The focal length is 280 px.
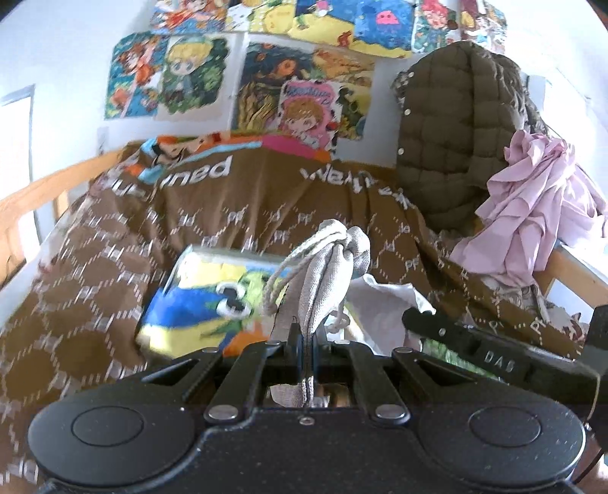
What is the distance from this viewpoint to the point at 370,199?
0.696m

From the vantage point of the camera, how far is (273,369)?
93mm

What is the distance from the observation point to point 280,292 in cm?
16.9

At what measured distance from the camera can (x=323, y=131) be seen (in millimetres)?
1035

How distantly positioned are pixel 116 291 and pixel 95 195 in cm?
35.9

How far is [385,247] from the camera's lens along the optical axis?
0.611 m

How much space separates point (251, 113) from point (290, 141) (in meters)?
0.338

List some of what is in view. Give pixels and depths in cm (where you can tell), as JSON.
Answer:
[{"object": "crumpled pink garment", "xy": [532, 213], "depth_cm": 48.1}, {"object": "grey drawstring pouch", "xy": [327, 274], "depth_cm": 16.5}, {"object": "brown quilt", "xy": [236, 213], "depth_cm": 56.8}, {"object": "wooden bed rail", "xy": [27, 198]}, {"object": "cartoon-printed tray", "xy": [190, 304], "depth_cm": 42.1}, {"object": "olive padded jacket", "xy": [456, 125], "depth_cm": 69.1}]

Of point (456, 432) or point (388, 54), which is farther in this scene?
point (388, 54)

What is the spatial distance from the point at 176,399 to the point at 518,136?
803mm

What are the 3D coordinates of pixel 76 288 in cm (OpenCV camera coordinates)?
(-33.4, 3.7, 30.8)

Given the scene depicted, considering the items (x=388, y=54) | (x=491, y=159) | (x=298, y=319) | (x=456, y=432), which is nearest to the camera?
(x=456, y=432)

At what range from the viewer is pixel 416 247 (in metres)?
0.622

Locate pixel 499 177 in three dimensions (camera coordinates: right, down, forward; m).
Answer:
(0.484, -0.215, 0.578)

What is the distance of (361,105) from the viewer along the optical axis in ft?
3.331

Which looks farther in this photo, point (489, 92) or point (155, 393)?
point (489, 92)

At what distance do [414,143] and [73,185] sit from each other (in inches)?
38.88

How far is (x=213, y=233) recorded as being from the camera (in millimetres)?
537
